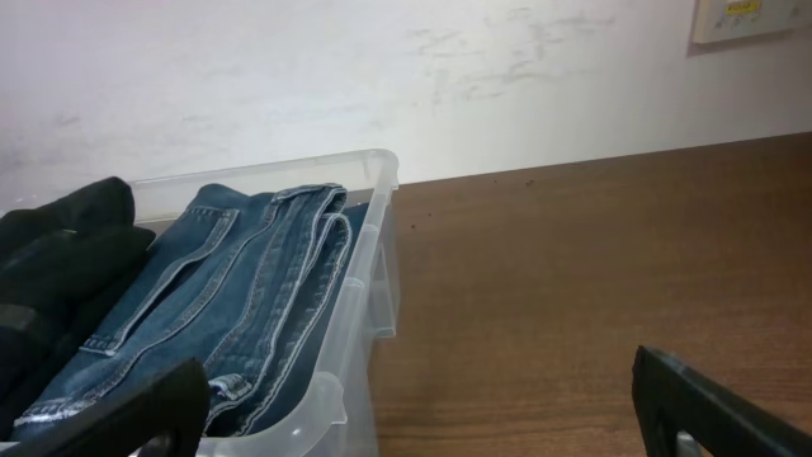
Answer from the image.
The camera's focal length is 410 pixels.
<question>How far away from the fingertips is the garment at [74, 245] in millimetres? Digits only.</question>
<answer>302</answer>
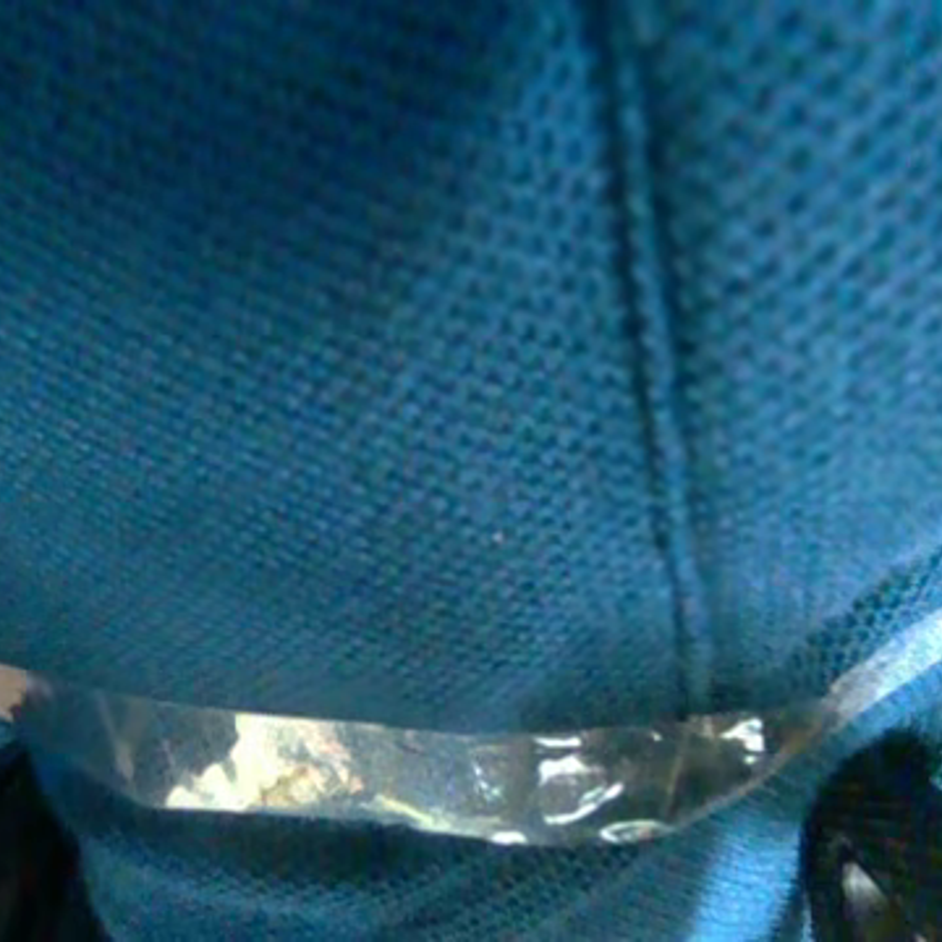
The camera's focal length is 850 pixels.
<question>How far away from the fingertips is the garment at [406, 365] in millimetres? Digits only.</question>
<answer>64</answer>
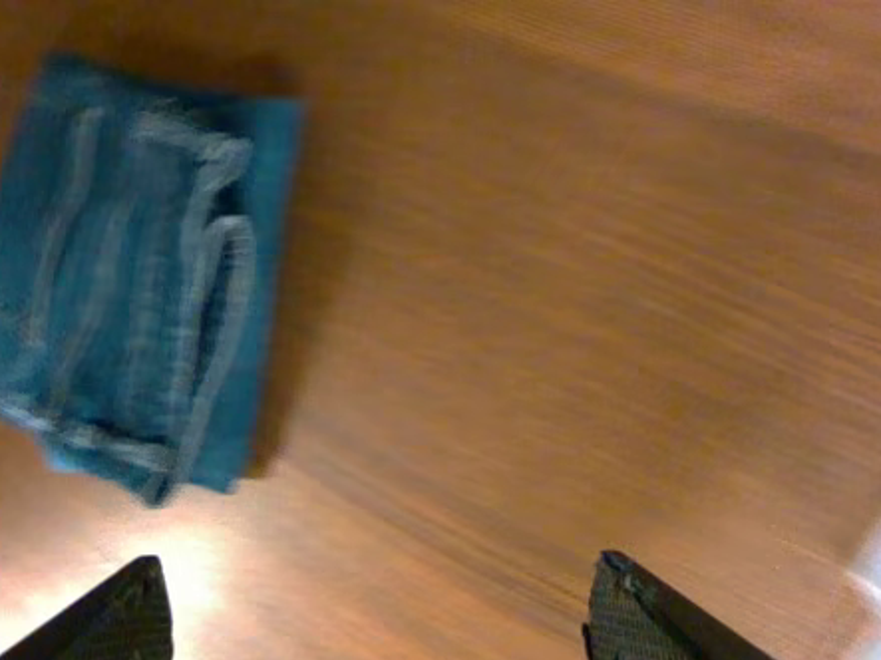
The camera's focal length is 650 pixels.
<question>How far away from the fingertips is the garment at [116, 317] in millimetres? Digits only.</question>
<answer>319</answer>
